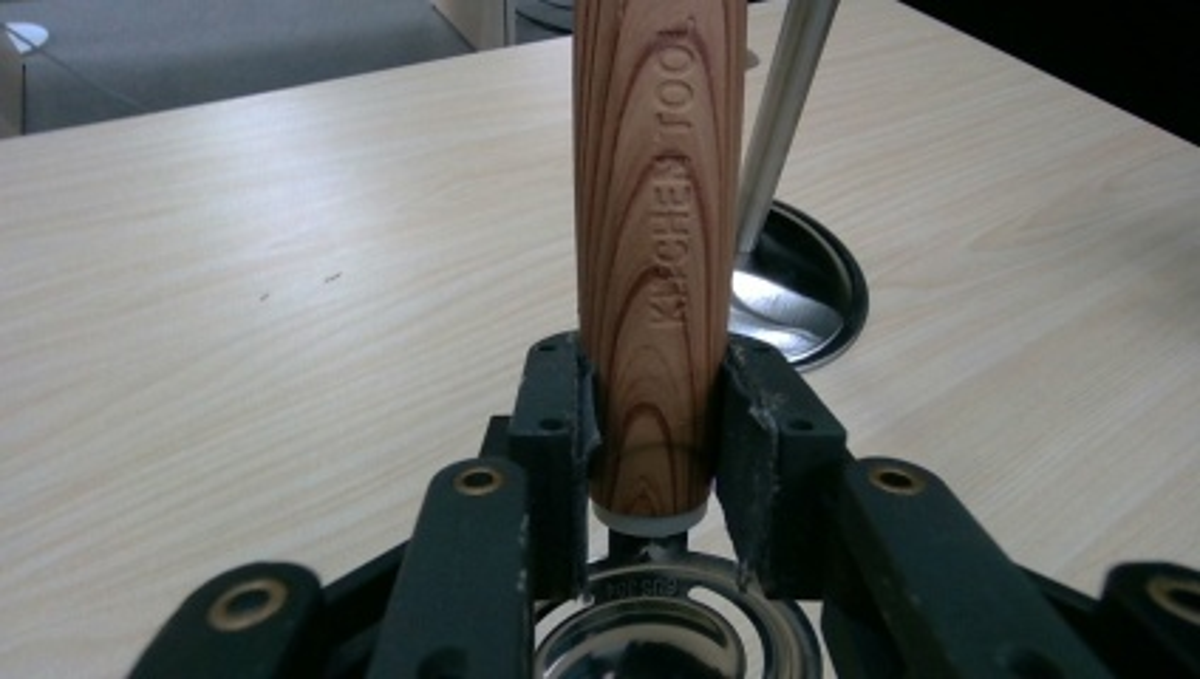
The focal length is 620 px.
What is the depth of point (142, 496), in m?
0.229
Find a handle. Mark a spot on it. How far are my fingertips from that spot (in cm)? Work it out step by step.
Where the fingertips would meet: pixel (652, 380), depth ≈ 11.4 cm
Handle: pixel (655, 256), depth ≈ 9.0 cm
Forward = object depth - fingertip depth = 9.0 - 11.4 = -2.4 cm
Right of the fingertips ≈ -0.2 cm
Down from the fingertips ≈ -2.0 cm
Total distance = √(forward² + right² + down²) = √((-2.4)² + (-0.2)² + (-2.0)²) = 3.1 cm
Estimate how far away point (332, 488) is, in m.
0.238
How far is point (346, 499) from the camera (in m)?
0.235
